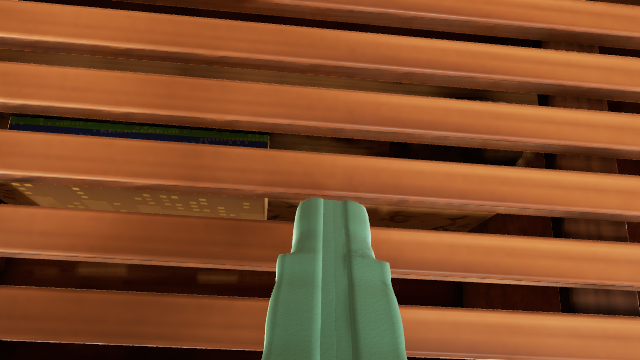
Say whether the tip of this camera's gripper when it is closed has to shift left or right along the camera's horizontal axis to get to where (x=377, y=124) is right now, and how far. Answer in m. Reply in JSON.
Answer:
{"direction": "right", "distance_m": 0.020}

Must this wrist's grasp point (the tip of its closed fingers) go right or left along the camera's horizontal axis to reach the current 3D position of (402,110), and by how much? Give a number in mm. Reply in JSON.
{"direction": "right", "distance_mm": 31}

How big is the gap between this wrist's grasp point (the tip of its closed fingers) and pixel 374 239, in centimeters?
3.8

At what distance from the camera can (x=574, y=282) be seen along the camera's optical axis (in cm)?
20.3

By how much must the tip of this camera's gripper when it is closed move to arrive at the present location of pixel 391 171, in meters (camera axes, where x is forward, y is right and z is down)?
(0.042, 0.025, -0.017)

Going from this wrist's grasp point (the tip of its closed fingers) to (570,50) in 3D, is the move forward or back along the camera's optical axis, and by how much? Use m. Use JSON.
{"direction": "forward", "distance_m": 0.085}

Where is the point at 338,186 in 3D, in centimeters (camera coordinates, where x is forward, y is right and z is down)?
(20.5, 0.7, 0.3)

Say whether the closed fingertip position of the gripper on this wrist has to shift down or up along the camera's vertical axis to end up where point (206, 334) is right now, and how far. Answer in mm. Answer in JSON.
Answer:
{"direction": "down", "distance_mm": 40}

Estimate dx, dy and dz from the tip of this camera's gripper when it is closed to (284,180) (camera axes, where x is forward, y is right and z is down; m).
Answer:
(0.036, -0.017, -0.014)

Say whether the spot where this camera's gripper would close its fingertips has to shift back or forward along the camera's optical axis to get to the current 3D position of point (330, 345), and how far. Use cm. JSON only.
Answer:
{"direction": "back", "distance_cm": 6.9}

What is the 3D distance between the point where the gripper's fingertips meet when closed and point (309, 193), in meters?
0.038

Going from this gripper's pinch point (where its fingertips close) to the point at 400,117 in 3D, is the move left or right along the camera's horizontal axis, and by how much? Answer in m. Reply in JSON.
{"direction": "right", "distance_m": 0.030}

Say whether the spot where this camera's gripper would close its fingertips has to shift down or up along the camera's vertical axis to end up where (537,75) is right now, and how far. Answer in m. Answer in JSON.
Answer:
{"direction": "up", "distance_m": 0.060}

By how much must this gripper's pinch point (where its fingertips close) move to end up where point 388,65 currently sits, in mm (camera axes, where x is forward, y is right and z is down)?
(58, 26, -63)

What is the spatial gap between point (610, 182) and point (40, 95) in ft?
0.764

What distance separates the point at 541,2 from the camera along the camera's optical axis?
0.245 meters

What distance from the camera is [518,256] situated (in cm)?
20.4

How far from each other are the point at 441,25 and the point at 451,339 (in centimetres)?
14.0

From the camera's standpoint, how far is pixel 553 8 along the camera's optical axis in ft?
0.802

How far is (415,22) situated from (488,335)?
0.140m
